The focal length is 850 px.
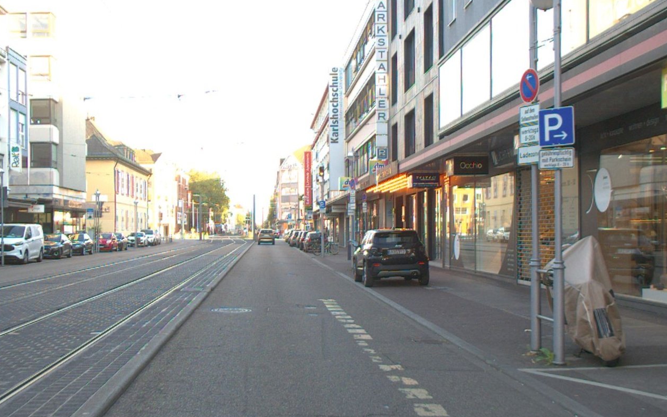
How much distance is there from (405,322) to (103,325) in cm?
515

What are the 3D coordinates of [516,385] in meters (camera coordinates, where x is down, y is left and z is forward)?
(1.72, -1.86, 8.78)

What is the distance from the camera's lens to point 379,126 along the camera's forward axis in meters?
46.6

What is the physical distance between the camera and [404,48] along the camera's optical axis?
1599 inches

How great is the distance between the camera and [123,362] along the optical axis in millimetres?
9073

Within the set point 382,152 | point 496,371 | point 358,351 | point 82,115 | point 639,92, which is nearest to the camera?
point 496,371

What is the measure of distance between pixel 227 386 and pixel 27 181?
61205 mm

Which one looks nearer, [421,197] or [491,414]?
[491,414]

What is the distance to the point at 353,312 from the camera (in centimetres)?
1620

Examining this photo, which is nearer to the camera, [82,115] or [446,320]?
[446,320]

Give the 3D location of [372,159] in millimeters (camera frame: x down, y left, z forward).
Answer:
(-2983, -2415, 54286)

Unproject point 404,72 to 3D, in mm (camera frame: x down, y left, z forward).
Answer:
(-6145, -3336, 40731)

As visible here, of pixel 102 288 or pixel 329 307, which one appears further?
pixel 102 288

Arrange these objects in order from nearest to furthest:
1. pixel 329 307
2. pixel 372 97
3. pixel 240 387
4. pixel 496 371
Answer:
pixel 240 387 < pixel 496 371 < pixel 329 307 < pixel 372 97

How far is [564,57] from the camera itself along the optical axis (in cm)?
1741

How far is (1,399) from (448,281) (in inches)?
724

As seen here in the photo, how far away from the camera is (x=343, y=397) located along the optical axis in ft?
25.8

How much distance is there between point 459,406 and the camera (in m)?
7.61

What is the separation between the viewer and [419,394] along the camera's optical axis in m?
8.11

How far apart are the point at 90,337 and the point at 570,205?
11805 mm

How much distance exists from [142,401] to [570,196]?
13865mm

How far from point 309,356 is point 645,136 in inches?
329

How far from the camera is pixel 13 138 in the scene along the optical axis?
178ft
